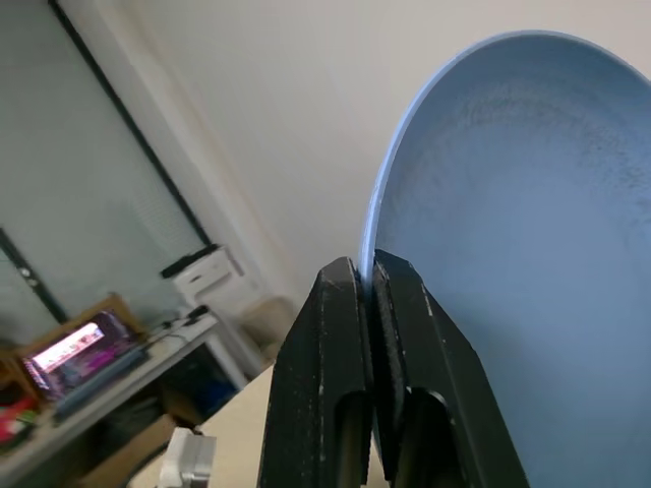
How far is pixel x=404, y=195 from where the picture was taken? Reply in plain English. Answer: 11.7 centimeters from the camera.
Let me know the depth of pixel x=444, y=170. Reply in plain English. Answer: 12.6 centimeters from the camera.
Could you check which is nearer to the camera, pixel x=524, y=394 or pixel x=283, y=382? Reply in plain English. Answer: Pixel x=283, y=382.
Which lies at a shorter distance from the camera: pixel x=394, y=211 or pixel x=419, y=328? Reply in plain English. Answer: Pixel x=419, y=328 is the nearer one.
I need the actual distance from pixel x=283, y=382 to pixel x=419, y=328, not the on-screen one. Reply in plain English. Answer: Roughly 2.4 centimeters.
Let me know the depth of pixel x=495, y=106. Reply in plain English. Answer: Close to 13.6 centimeters.
